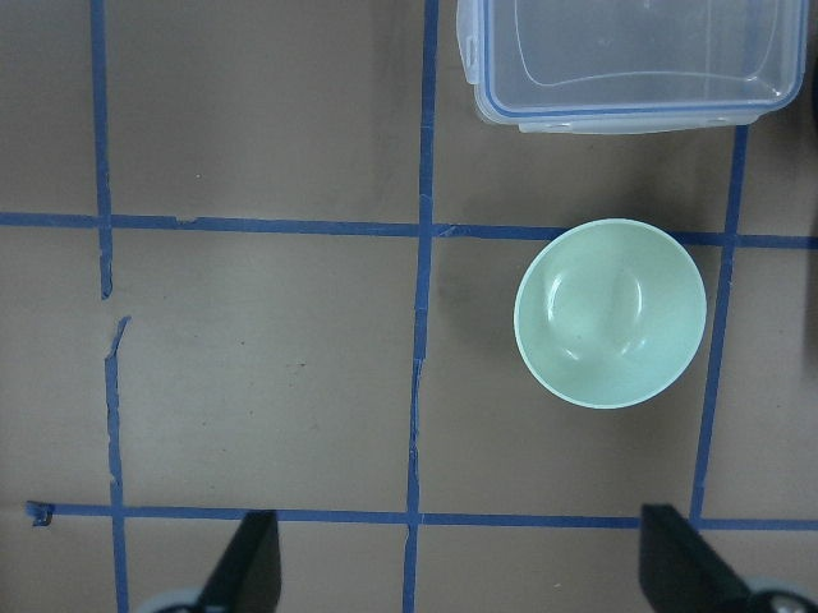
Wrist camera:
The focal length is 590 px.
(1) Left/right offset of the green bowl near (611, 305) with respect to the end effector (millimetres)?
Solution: right by 144 mm
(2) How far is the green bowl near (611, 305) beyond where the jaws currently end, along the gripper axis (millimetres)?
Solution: 312 mm
